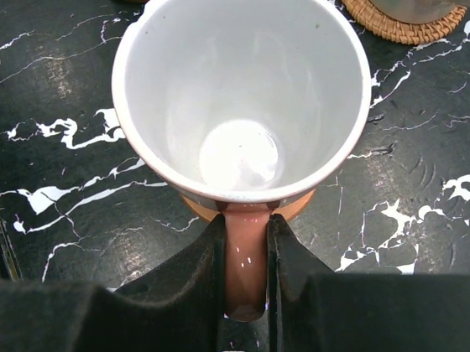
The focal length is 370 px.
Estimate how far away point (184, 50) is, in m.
0.14
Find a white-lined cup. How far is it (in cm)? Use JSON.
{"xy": [242, 84], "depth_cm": 16.0}
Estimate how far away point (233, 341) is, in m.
0.20
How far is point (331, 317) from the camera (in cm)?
3.3
